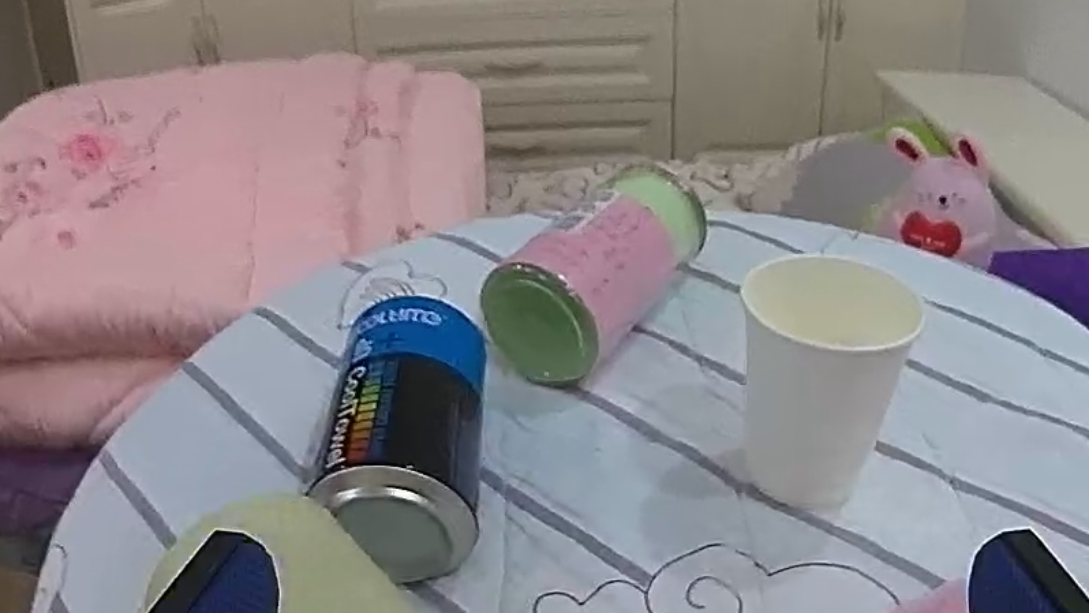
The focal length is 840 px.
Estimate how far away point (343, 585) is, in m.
0.224
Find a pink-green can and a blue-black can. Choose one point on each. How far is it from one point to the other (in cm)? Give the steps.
Pink-green can: pixel (603, 271), depth: about 39.7 cm
Blue-black can: pixel (411, 444), depth: about 28.8 cm
Gap in the image plane: about 9.2 cm
Depth gap = 39.7 - 28.8 = 10.9 cm
Straight-line distance = sqrt(gap in the image plane^2 + depth gap^2) = sqrt(9.2^2 + 10.9^2) = 14.3 cm
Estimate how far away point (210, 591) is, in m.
0.090
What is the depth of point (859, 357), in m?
0.289
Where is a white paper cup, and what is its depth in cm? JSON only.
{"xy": [820, 388], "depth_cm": 30.1}
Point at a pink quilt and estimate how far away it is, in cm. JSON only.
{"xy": [146, 243], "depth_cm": 86.7}
